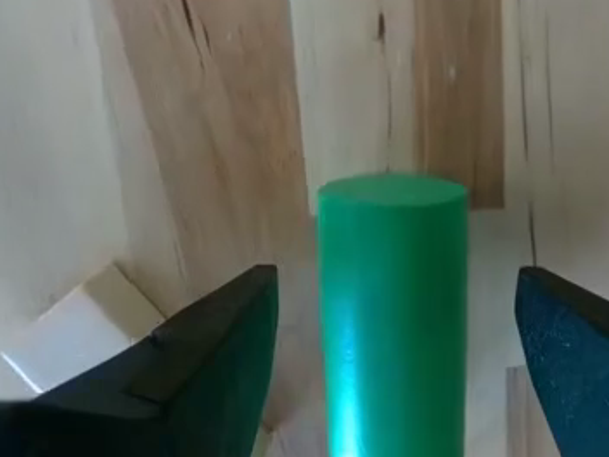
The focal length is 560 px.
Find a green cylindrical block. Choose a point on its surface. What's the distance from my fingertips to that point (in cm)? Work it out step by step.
Where the fingertips would meet: pixel (408, 295), depth ~ 11.0 cm
Green cylindrical block: pixel (393, 217), depth ~ 10.0 cm
Ahead = object depth - fingertip depth = 10.0 - 11.0 = -1.0 cm
Right of the fingertips ~ -0.4 cm
Down from the fingertips ~ -1.6 cm
Total distance = sqrt(ahead**2 + right**2 + down**2) = sqrt((-1.0)**2 + (-0.4)**2 + (-1.6)**2) = 1.9 cm
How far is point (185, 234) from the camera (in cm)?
13.1
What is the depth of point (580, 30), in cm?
11.4
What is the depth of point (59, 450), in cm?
3.7
